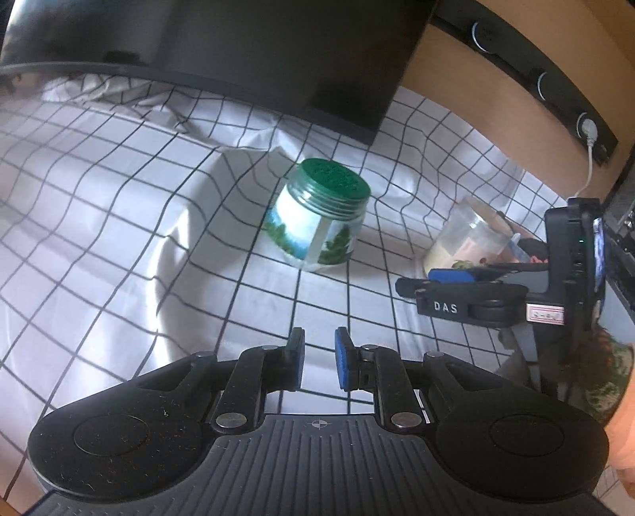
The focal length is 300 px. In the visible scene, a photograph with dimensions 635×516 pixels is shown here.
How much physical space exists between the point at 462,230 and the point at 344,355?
24.4 centimetres

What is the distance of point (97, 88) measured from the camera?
297mm

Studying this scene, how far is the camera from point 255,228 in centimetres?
28.7

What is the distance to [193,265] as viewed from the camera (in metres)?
0.219

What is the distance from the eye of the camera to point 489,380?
2.81 inches

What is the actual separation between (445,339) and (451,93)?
1.308ft

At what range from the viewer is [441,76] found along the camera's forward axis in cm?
38.9

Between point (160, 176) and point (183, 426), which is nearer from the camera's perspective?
point (183, 426)

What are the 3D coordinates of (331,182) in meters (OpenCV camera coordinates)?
(0.011, -0.066, 0.233)

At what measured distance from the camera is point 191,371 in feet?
0.256

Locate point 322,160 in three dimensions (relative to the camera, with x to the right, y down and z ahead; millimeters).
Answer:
(4, -93, 256)

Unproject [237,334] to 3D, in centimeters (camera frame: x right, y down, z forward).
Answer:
(-5.5, 4.8, 19.4)

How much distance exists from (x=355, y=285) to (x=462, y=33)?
440 millimetres

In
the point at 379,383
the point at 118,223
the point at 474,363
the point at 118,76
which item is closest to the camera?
the point at 379,383

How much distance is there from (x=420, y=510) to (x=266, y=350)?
7.4cm

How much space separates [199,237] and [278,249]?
0.250 feet

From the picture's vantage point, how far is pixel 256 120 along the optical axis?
0.387 meters

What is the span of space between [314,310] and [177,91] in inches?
15.45

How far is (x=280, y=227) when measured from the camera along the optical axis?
24.3 centimetres

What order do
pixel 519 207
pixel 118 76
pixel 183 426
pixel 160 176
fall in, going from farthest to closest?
pixel 519 207 → pixel 118 76 → pixel 160 176 → pixel 183 426

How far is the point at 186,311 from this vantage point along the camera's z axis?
7.39 inches

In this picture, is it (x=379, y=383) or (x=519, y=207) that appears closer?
(x=379, y=383)
